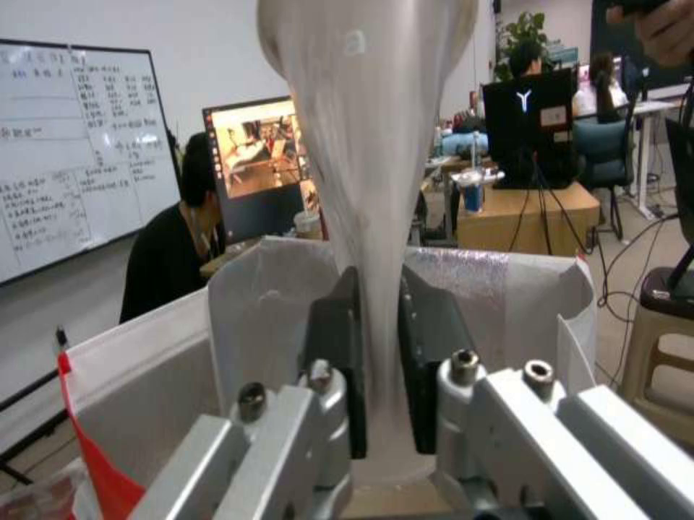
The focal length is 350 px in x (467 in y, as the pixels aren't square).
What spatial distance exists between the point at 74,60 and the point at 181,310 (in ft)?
7.778

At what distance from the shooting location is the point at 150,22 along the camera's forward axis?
243.8 centimetres

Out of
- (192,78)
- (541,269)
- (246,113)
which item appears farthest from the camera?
(192,78)

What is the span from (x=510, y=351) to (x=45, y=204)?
2384 millimetres

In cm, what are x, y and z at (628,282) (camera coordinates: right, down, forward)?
(182.0, 8.8, 224.0)

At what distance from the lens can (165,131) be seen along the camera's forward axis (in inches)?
97.15

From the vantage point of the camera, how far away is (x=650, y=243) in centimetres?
261.6

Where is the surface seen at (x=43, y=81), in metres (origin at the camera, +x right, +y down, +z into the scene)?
(-1.601, -0.727, 1.843)

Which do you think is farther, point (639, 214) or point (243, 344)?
point (639, 214)

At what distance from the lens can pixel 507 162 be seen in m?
1.503

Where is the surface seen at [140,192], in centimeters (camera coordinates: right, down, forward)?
(-137.5, -35.9, 234.0)

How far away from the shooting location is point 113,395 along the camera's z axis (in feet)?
0.739

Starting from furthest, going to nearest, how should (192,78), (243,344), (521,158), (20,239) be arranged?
1. (192,78)
2. (20,239)
3. (521,158)
4. (243,344)

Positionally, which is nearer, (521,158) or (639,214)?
(521,158)

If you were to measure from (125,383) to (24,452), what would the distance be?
2501 mm

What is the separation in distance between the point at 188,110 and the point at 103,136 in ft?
2.364

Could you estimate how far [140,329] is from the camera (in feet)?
0.833

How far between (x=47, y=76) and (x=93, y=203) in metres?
0.537

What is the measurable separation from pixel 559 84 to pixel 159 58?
99.16 inches

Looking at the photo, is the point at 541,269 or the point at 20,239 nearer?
the point at 541,269

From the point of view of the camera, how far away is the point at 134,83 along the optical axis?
2272mm

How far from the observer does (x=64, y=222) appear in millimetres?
1949

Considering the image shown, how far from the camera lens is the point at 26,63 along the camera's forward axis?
5.838 feet
